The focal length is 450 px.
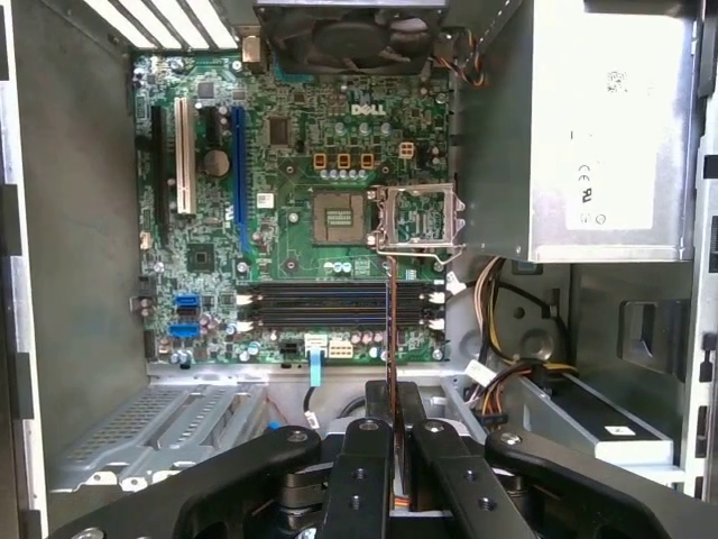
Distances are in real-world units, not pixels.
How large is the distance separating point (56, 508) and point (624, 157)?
33.1 cm

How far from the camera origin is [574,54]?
207mm

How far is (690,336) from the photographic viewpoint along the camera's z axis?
0.703 ft

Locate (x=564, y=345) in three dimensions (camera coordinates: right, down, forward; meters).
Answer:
(0.173, 0.059, 0.373)

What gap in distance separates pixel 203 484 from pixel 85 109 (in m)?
0.287

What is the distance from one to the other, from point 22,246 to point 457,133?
295mm

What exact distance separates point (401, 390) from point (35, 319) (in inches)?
8.16

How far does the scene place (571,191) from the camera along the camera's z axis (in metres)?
0.213

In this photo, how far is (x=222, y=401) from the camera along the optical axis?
332 millimetres

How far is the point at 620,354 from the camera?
0.223 m

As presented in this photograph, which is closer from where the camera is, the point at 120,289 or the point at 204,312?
the point at 120,289

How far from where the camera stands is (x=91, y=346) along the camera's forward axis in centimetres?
28.8

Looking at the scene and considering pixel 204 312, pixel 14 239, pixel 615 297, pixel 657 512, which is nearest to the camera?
pixel 657 512

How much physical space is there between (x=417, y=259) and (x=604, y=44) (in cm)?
18.9

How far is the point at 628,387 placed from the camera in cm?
27.4

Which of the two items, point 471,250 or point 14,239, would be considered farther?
point 471,250

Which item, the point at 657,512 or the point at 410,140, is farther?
the point at 410,140

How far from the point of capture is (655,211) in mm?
215

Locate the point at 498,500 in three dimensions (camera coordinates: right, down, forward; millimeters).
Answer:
(25, 40, 79)

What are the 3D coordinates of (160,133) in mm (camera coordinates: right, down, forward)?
(-152, -108, 335)

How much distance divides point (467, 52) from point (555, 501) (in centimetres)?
27.4

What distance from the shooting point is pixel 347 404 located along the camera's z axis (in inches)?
14.81

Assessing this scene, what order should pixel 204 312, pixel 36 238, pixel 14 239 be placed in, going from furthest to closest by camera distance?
pixel 204 312, pixel 36 238, pixel 14 239
